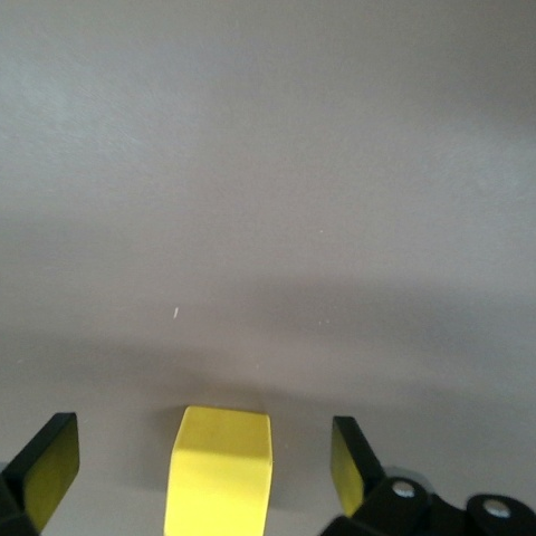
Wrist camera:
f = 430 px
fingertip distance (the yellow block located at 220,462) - 53 millimetres
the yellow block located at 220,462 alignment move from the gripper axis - 3 millimetres to the right / 37 millimetres down
